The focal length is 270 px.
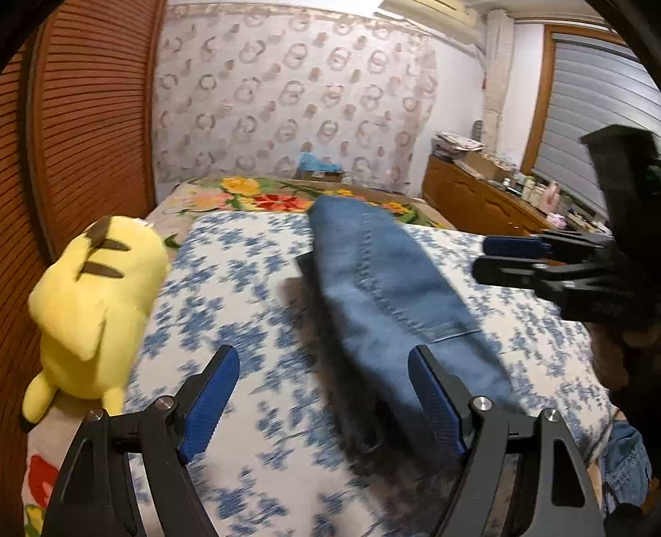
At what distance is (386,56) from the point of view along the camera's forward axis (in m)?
1.573

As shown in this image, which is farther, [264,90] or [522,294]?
[264,90]

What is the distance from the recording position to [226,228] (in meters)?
0.360

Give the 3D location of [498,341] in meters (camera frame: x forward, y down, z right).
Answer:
(0.262, 0.084, 0.200)

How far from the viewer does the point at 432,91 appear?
5.812ft

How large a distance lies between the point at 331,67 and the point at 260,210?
4.736 ft

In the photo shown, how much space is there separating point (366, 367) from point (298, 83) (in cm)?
206.7

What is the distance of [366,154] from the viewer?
2035mm

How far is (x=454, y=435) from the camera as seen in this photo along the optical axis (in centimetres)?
6.1

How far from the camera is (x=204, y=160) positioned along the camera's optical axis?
1.766m

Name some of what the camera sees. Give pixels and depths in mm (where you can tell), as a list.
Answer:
- bright floral blanket [265, 199]: 1105 mm
- folded jeans [386, 290]: 212 mm
- wooden dresser [477, 199]: 1651 mm
- ring-patterned curtain [295, 100]
- yellow plush toy [96, 303]: 286 mm
- shuttered window [602, 117]

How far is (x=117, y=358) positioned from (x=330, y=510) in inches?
14.98

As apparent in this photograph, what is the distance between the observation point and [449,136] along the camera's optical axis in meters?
1.859

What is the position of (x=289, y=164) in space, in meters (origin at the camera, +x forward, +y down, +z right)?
(1.977, -0.825, -0.321)

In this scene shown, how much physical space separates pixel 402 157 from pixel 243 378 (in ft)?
7.391

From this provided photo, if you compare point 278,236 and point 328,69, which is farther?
point 328,69

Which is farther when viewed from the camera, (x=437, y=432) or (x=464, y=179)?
(x=464, y=179)

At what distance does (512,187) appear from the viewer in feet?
5.160
